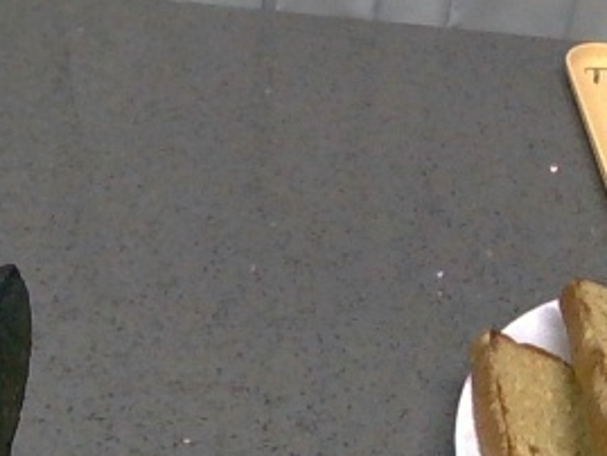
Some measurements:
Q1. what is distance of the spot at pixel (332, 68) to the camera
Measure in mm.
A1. 673 mm.

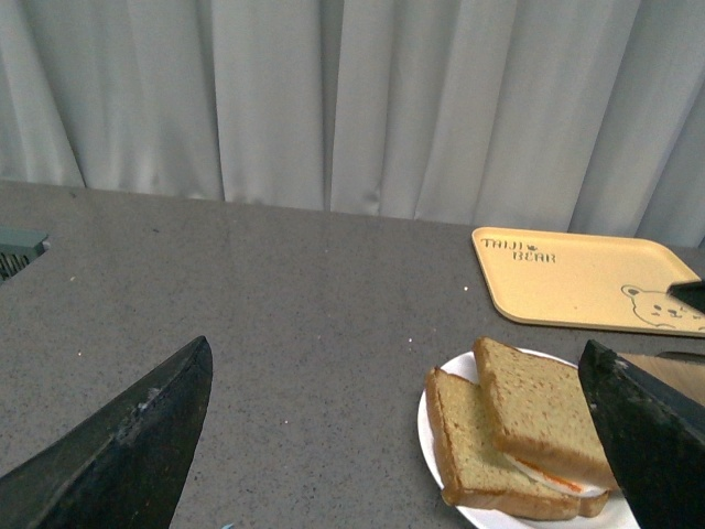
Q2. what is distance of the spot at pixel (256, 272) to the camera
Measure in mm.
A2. 589 mm.

